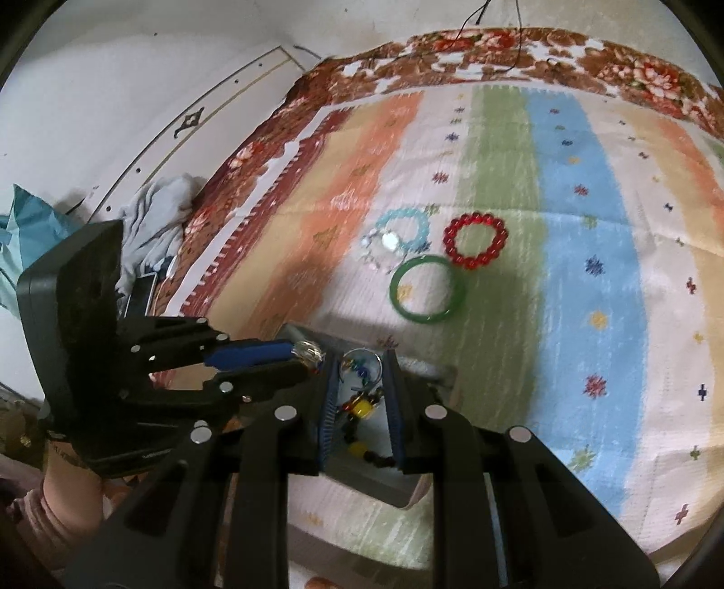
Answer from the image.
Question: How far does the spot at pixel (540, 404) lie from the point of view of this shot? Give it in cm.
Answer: 16.9

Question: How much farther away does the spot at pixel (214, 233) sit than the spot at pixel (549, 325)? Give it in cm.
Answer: 29.4

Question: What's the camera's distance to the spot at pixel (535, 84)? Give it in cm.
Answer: 38.9

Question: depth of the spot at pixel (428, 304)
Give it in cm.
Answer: 25.6

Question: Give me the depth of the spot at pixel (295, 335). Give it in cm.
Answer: 21.8

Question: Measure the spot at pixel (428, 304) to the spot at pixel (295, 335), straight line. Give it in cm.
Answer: 12.5

